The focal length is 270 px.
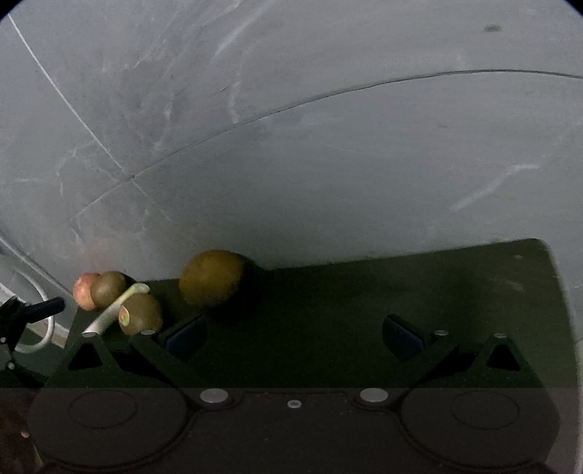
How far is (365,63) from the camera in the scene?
0.377 ft

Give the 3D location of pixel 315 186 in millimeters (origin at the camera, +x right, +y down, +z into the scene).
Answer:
(13, -47, 190)

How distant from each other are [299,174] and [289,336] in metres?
0.128

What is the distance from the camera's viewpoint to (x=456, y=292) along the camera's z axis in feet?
0.604

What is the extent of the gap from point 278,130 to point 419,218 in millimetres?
126

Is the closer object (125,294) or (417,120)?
(417,120)

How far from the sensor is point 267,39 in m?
0.109

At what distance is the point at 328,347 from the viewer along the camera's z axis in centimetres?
20.1

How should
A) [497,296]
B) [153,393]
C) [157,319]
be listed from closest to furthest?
1. [153,393]
2. [497,296]
3. [157,319]

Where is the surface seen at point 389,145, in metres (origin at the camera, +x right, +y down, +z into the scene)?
(0.057, -0.067, 0.154)

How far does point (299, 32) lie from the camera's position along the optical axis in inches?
4.12

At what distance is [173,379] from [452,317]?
0.186 meters

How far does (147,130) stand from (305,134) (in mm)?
112

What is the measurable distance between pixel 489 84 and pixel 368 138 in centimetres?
8.6

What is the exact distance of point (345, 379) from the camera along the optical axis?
0.593 ft

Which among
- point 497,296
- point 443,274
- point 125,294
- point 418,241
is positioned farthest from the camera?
point 125,294

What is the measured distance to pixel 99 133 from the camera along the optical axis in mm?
160

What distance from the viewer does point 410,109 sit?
0.131 metres

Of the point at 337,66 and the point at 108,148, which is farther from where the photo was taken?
the point at 108,148

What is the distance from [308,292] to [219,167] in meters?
0.128

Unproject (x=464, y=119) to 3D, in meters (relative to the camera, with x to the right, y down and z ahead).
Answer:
(0.100, -0.080, 0.127)

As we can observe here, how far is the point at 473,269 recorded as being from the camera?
0.188 meters

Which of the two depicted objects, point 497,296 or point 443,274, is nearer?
point 497,296
